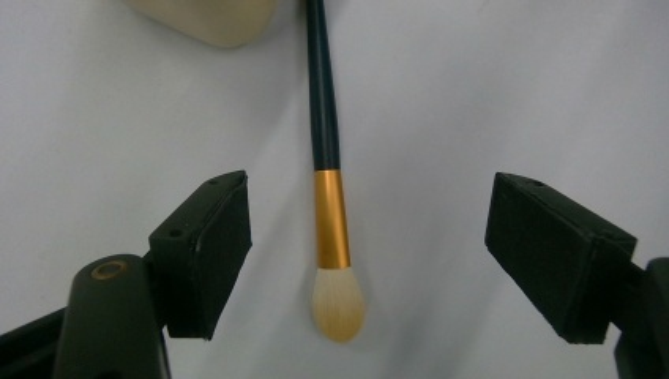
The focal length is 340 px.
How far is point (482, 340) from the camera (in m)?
0.181
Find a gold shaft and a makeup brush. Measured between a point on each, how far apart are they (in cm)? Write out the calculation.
Gold shaft: at (330, 210), depth ≈ 15.9 cm
Makeup brush: at (338, 302), depth ≈ 15.5 cm
Gap across the image ≈ 4.1 cm
Depth gap = 15.9 − 15.5 = 0.4 cm
Distance = √(gap across the image² + depth gap²) = √(4.1² + 0.4²) = 4.1 cm
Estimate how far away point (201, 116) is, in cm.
16.4
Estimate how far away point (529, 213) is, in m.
0.083
